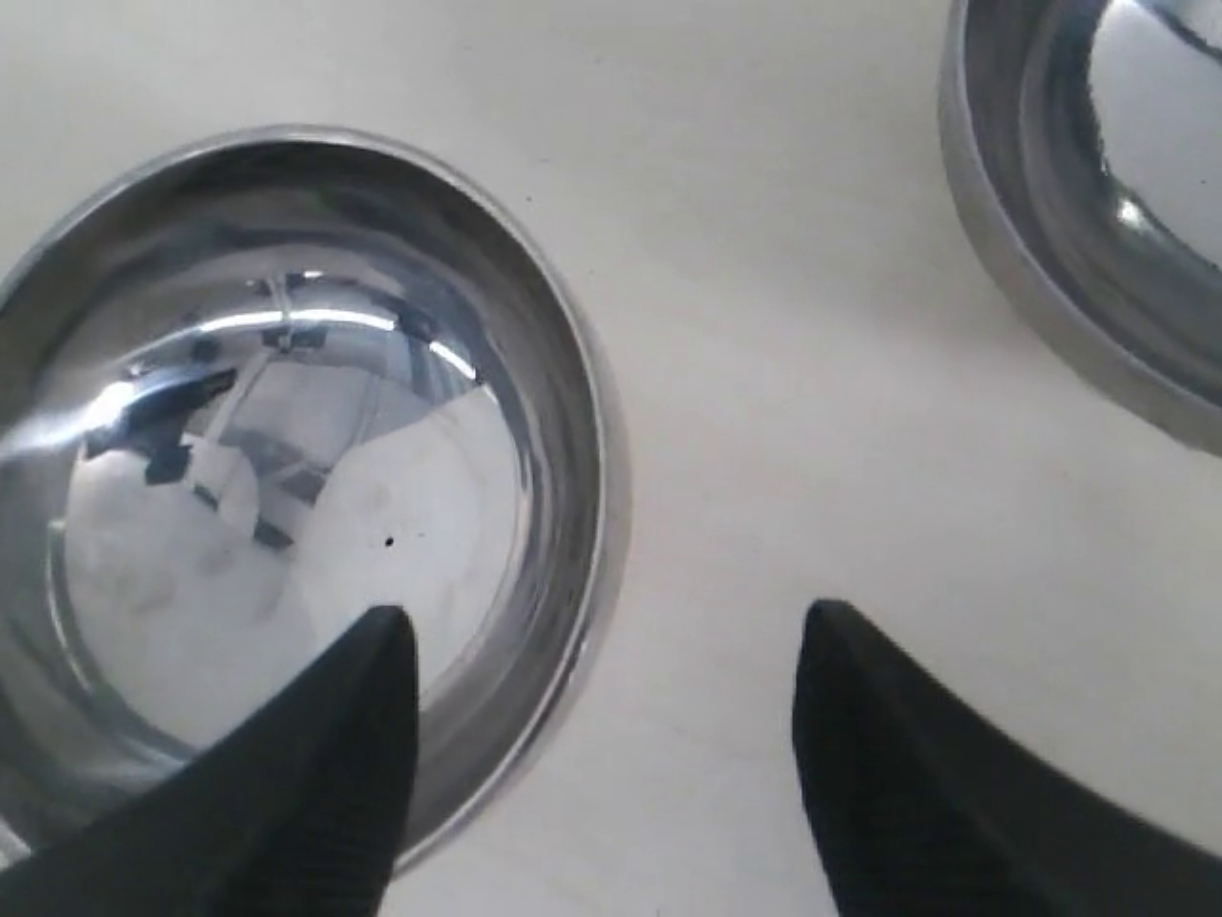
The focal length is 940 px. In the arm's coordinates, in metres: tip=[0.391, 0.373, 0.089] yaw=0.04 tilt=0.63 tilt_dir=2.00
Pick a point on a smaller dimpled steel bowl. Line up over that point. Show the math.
Smaller dimpled steel bowl: pixel (287, 478)
Going straight down, the gripper lands at: (703, 654)
Error right in the picture ≈ -0.102 m
Error up in the picture ≈ 0.040 m
Picture right, in the arm's axes = (cos(yaw), sin(yaw)) = (cos(0.04), sin(0.04)) = (0.999, 0.040)
Picture up, in the arm's axes = (-sin(yaw), cos(yaw)) = (-0.040, 0.999)
Move = error right · picture right + error up · picture up = -0.102 · (0.999, 0.040) + 0.040 · (-0.040, 0.999) = (-0.103, 0.036) m
Target = tip + move = (0.391, 0.373) + (-0.103, 0.036) = (0.288, 0.409) m
Distance to move = √((-0.103)² + 0.036²) = 0.109 m
Lined up already (within 0.02 m)? 0.109 ≥ 0.02, so no
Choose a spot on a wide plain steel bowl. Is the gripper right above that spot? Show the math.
Wide plain steel bowl: pixel (1127, 211)
Going straight down, the gripper lands at: (703, 654)
Error right in the picture ≈ 0.091 m
Error up in the picture ≈ 0.095 m
Picture right, in the arm's axes = (cos(yaw), sin(yaw)) = (cos(0.04), sin(0.04)) = (0.999, 0.040)
Picture up, in the arm's axes = (-sin(yaw), cos(yaw)) = (-0.040, 0.999)
Move = error right · picture right + error up · picture up = 0.091 · (0.999, 0.040) + 0.095 · (-0.040, 0.999) = (0.087, 0.099) m
Target = tip + move = (0.391, 0.373) + (0.087, 0.099) = (0.478, 0.472) m
Distance to move = √(0.087² + 0.099²) = 0.132 m
Lined up (within 0.02 m)? 0.132 ≥ 0.02, so no
